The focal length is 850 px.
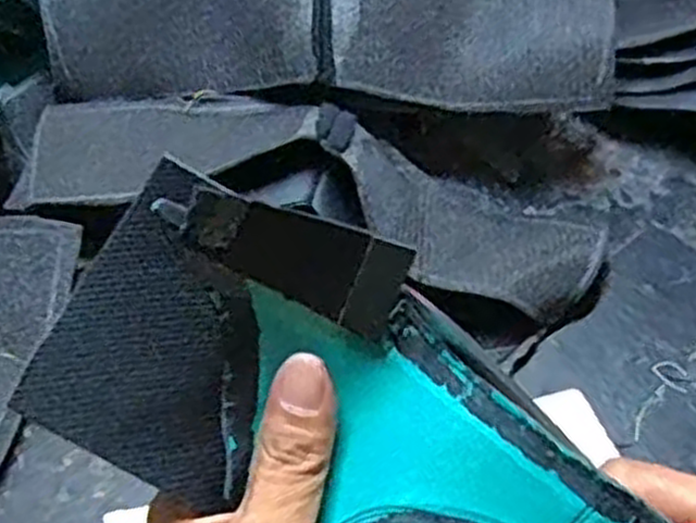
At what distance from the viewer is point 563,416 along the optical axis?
39.7cm

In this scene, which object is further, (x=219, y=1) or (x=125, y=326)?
(x=219, y=1)

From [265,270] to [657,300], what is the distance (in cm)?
30.7

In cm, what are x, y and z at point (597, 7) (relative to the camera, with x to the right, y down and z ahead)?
(13.9, -14.2, 47.3)

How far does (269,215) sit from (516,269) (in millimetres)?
243

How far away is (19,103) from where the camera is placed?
513mm

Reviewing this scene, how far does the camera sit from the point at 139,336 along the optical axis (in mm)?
234

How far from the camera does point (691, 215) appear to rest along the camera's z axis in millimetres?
513

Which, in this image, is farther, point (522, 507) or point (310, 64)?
point (310, 64)

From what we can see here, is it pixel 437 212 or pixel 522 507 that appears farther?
pixel 437 212

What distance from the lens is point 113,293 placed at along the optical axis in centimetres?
23.3

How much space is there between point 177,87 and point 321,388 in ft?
1.018

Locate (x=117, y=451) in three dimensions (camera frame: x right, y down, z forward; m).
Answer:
(-0.062, 0.051, 0.227)

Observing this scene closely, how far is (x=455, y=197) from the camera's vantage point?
0.499 metres

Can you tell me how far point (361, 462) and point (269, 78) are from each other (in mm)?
288

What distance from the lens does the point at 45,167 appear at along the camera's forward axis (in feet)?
1.546

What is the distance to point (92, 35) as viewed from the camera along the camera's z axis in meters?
0.484

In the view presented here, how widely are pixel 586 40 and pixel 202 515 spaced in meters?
0.350

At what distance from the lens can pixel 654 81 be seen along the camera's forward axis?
533 millimetres

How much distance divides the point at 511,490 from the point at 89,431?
0.377 ft

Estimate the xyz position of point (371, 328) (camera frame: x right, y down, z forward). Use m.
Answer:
(0.007, 0.020, 0.247)
